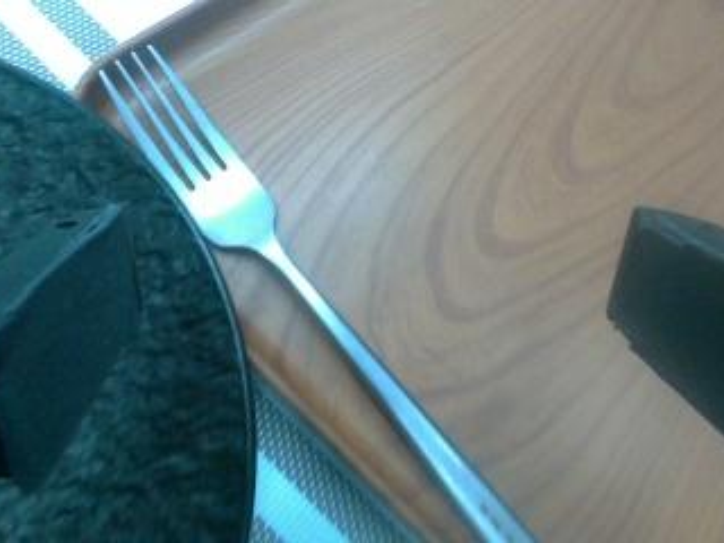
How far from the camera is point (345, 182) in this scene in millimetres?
158

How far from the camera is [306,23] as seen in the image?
6.85 inches

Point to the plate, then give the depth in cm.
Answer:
(35, 170), 12.2 cm

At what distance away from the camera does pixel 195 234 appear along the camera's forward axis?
0.120m

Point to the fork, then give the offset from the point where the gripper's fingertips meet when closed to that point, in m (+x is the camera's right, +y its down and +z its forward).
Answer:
(317,306), offset (-0.014, 0.015, 0.034)

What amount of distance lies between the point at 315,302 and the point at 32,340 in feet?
0.286

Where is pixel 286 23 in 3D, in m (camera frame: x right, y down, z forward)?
(-0.027, -0.087, 0.172)

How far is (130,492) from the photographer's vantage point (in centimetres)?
10.6

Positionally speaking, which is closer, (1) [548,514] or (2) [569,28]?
(1) [548,514]

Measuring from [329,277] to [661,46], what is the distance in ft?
0.603

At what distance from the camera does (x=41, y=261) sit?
6.5 cm

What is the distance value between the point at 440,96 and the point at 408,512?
0.136 m

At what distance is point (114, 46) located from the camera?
0.154 metres

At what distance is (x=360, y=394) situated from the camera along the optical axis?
138 mm

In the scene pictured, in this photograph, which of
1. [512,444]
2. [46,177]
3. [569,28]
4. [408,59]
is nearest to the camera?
[46,177]

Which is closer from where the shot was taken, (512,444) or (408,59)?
(512,444)

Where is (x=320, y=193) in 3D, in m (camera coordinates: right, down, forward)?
(-0.013, -0.025, 0.155)

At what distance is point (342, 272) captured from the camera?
0.487ft

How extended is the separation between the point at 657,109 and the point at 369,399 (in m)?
0.168

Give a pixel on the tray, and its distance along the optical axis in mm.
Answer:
[544, 136], 183 mm
